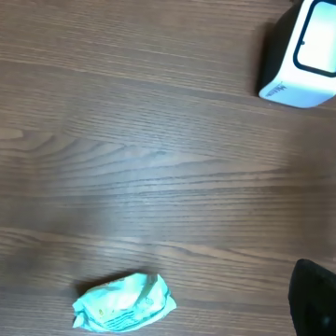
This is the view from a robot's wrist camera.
**From the wrist cam's point of view, where is the scanner @ <312, 51> relative to the gripper's aim, horizontally and vertically? Measure in cm. A rough figure will do. Count right and up as positive.**
(23, 4)

**What is the distance that the fingertips are from the teal packet @ <124, 303>? Measure in cm. A rough figure will do.**
28

**Advance the TCP 60 cm along its approach direction: would it remain short of the scanner @ <312, 51>? True or false?**
false

